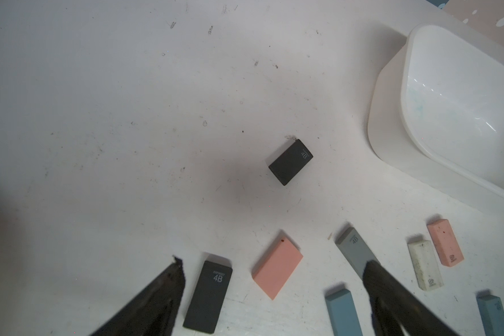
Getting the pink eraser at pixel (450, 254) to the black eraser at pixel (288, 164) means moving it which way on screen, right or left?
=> Left
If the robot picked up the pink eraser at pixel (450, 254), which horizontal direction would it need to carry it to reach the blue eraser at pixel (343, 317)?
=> Left
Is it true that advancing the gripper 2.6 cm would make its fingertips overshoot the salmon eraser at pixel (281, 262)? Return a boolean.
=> False
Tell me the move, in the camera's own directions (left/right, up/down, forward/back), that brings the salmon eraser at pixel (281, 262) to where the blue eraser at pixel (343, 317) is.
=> 5.8 cm to the right, 4.8 cm down and 0.2 cm forward
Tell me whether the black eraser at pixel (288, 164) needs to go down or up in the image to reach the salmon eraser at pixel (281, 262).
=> Down
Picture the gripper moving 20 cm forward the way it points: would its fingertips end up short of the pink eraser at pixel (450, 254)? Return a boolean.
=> False
